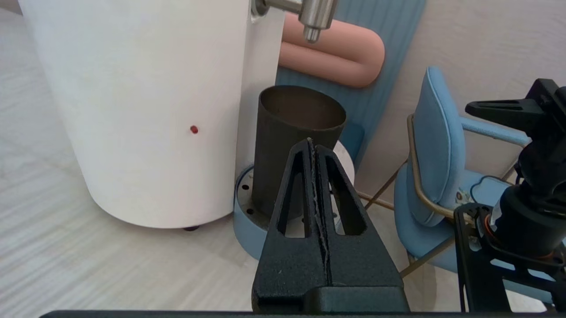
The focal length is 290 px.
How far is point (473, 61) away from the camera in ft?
3.424

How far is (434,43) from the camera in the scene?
3.463 ft

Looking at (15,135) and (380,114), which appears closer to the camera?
(15,135)

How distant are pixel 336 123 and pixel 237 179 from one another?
0.125 meters

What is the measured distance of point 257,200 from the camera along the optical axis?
28.5cm

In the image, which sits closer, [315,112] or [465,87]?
[315,112]

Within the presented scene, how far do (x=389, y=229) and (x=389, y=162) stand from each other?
33.5 centimetres

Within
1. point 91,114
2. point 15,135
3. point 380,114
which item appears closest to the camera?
point 91,114

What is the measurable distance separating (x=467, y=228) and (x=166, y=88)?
491 millimetres

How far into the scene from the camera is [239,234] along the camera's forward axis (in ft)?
1.007

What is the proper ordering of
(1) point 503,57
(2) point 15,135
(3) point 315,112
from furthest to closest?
(1) point 503,57 → (2) point 15,135 → (3) point 315,112

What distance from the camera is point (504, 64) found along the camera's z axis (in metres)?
1.017

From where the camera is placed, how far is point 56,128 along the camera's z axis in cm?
41.0

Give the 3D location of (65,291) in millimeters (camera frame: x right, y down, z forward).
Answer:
(-189, 113, 246)

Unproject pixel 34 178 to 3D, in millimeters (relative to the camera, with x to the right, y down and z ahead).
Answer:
(-294, 20, 335)

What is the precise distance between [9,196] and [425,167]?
0.806 meters

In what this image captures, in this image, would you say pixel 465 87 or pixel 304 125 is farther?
pixel 465 87

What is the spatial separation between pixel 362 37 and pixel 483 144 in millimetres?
631

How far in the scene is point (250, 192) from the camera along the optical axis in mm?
309

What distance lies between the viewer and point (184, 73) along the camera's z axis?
0.665 ft

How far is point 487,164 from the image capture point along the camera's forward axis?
1164 mm

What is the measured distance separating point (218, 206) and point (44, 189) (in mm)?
208

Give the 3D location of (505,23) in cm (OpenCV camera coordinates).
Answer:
(74.1, -46.5, 95.5)
